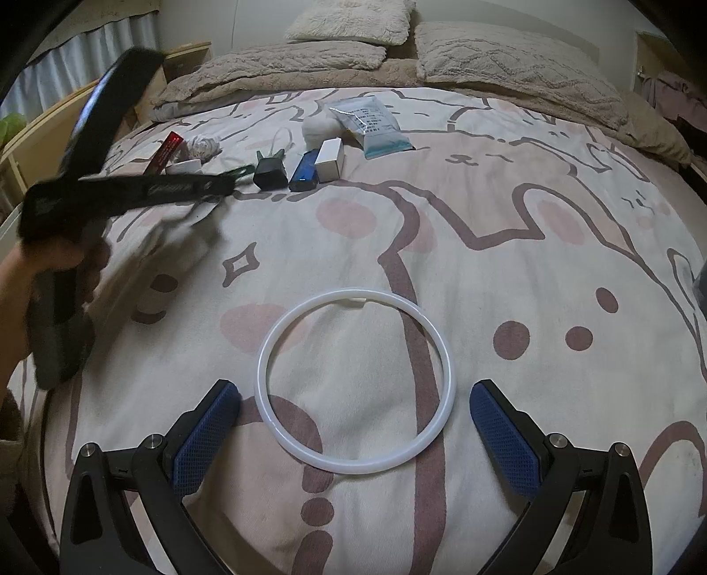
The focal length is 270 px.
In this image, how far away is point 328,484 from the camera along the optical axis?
0.081 metres

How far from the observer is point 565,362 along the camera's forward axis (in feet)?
0.326

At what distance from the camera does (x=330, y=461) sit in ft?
0.274

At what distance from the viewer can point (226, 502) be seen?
74 mm

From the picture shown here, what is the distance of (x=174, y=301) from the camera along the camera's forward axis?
5.48 inches

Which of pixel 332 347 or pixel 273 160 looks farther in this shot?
pixel 273 160

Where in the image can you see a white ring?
[262,381]

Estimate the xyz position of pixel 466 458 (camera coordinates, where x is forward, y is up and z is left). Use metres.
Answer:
(0.083, -0.056, -0.041)

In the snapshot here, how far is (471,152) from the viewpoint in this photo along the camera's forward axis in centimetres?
25.1

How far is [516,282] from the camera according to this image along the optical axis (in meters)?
0.133

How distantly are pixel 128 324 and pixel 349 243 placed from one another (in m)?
0.153

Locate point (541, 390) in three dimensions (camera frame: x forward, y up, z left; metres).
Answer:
(0.094, -0.037, -0.080)

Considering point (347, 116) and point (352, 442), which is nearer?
point (352, 442)

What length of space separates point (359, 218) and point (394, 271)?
5.5 centimetres

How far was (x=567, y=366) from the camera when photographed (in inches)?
3.86

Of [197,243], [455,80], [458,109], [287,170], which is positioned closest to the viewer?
[197,243]

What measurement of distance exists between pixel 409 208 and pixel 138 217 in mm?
299

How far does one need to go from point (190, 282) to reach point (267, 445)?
11.2 centimetres
